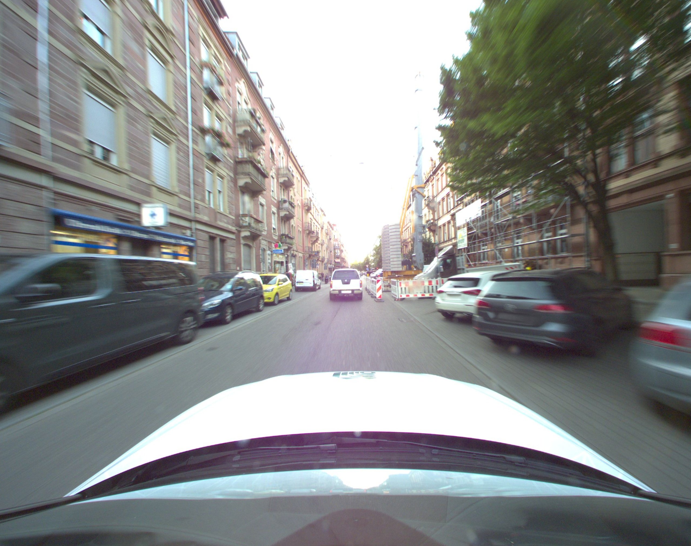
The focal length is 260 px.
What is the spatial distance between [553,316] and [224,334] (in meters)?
6.97

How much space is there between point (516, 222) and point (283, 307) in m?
18.3

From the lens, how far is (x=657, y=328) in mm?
2344

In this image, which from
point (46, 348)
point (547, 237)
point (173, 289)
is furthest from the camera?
point (547, 237)

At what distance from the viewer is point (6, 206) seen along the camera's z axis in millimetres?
5914

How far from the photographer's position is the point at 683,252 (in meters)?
9.42

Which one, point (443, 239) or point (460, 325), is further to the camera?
point (443, 239)

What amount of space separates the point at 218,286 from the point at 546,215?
18366mm

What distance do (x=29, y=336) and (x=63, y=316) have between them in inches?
15.4

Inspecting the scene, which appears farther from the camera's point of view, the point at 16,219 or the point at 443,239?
the point at 443,239

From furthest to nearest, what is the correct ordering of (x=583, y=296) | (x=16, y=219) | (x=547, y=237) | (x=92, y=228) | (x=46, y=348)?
(x=547, y=237)
(x=92, y=228)
(x=16, y=219)
(x=583, y=296)
(x=46, y=348)

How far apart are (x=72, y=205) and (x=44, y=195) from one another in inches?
31.1

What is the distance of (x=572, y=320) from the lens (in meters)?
4.05

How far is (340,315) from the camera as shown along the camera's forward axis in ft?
31.6

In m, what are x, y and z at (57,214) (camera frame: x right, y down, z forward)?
(-7.42, -1.49, 6.91)

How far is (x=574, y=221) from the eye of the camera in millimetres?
14208

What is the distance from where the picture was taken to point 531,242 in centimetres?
1650

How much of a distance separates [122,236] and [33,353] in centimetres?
730

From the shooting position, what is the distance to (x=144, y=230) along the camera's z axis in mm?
9645

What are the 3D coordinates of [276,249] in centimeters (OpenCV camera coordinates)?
(-616, -206, 2379)

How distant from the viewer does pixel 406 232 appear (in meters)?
64.5

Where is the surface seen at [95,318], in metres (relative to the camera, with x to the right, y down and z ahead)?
(-3.55, 0.64, 3.81)

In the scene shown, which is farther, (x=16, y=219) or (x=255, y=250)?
(x=255, y=250)
